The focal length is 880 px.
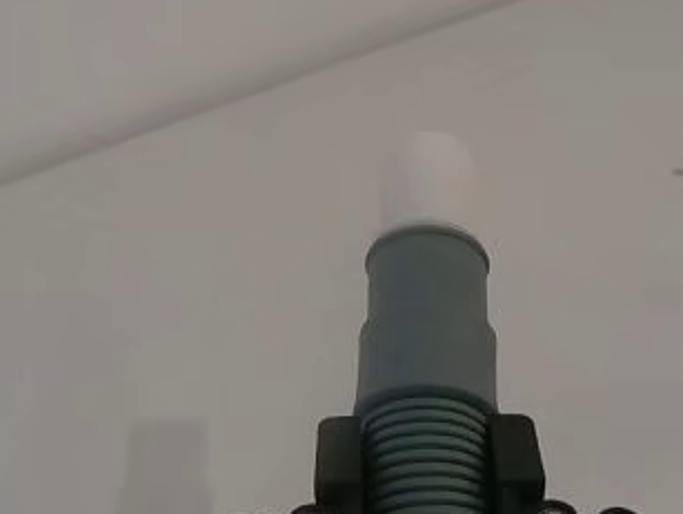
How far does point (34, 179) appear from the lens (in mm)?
446

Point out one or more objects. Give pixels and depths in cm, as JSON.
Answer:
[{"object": "smooth cuff", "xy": [430, 312], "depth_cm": 16.9}]

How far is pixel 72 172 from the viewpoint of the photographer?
451 millimetres

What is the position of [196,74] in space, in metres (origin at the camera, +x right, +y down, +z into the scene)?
(-0.082, -0.104, 0.524)

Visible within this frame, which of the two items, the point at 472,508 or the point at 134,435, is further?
the point at 134,435

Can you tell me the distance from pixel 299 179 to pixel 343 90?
9.0cm

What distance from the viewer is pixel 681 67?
50.4cm

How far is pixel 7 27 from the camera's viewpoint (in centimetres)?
44.9

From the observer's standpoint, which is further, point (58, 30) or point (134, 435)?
point (58, 30)

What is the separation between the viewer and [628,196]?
1.364ft

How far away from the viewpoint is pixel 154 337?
1.141 feet

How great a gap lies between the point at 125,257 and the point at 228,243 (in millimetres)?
45

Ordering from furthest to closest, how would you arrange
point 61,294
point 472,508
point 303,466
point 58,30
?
point 58,30
point 61,294
point 303,466
point 472,508

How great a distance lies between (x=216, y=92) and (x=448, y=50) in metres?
0.139

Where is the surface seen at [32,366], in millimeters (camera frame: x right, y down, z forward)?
(-117, 42, 337)

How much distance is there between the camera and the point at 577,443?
309mm

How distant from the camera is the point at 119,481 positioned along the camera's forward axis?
0.294 meters

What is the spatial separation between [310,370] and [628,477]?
0.404 ft
